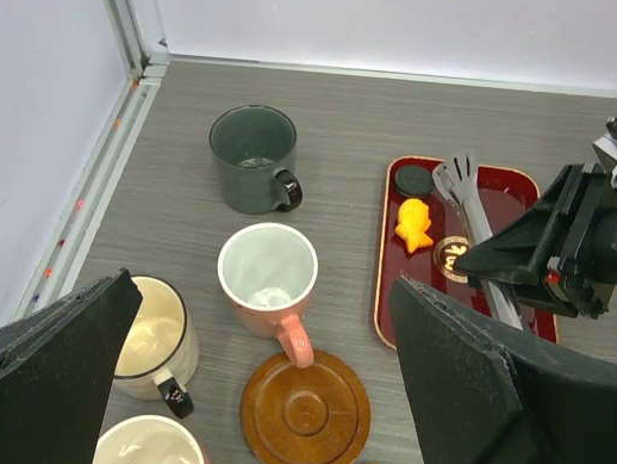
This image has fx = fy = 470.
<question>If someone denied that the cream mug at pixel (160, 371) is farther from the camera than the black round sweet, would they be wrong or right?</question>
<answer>right</answer>
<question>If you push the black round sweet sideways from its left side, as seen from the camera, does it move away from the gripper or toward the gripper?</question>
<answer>away from the gripper</answer>
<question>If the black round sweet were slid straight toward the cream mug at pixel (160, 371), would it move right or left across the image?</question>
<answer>left</answer>
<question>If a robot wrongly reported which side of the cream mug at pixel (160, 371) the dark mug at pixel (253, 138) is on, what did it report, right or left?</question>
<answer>left</answer>
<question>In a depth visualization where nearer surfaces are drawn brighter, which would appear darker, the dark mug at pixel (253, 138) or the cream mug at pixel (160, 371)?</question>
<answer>the dark mug</answer>
